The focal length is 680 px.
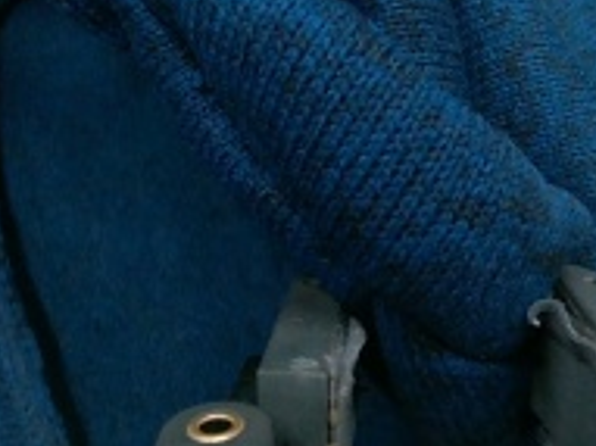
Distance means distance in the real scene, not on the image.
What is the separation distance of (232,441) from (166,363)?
84 millimetres

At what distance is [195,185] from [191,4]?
79 mm

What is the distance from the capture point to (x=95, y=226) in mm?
166

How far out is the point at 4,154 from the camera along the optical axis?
0.174 metres

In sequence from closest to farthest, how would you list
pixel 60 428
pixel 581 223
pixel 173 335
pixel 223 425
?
pixel 223 425
pixel 581 223
pixel 60 428
pixel 173 335

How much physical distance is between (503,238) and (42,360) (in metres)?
0.094

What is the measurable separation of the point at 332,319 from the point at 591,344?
1.28 inches

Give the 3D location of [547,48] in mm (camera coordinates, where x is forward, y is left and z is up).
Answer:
(114, -43, 30)

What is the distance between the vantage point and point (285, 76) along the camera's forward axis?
0.086 metres

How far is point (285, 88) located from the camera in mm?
87

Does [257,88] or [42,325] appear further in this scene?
[42,325]

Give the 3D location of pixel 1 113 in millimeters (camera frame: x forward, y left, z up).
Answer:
(178, 71, 26)

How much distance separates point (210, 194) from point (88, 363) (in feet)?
0.151

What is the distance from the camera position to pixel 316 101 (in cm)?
8.6

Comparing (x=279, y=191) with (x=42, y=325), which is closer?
(x=279, y=191)

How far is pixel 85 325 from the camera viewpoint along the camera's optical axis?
0.500 feet

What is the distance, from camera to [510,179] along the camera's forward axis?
8.6 centimetres

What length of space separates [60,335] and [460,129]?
102 millimetres

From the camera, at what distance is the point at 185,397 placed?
0.142 m

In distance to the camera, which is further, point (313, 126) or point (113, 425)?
point (113, 425)

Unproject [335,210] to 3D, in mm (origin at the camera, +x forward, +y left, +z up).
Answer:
(87, -5, 1)

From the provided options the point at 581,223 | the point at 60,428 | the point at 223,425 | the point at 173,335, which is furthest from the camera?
the point at 173,335

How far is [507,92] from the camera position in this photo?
10.8cm
